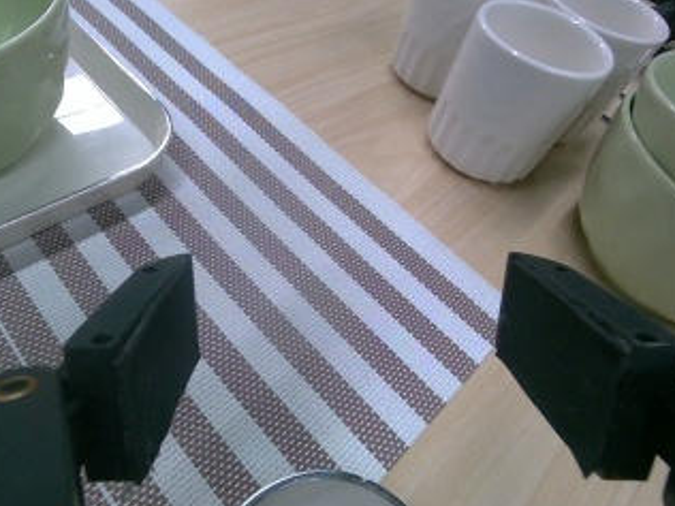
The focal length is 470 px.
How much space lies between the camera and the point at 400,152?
0.25m

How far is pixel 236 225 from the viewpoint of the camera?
0.20 m

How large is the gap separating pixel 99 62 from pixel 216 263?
125mm

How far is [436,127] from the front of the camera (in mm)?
246

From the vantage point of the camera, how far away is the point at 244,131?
0.23 metres

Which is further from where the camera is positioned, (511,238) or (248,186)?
(511,238)

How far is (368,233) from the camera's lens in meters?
0.21

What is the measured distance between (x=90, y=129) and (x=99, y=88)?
0.03 meters

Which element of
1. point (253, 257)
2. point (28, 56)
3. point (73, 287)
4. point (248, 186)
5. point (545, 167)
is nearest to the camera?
point (28, 56)

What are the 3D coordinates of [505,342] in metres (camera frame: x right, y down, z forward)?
(0.036, 0.020, 0.104)

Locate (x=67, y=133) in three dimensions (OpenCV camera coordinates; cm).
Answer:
(-12.3, -5.5, 20.2)

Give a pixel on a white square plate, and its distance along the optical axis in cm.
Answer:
[107, 137], 20.5 cm

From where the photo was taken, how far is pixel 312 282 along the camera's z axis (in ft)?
0.62

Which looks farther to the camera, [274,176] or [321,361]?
[274,176]

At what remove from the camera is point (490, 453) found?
0.539 ft

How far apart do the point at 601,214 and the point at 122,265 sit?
0.655 ft

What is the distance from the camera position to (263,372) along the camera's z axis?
0.528 feet

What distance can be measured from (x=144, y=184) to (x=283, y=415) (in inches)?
4.55

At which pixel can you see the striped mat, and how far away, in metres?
(300, 255), 0.194 metres
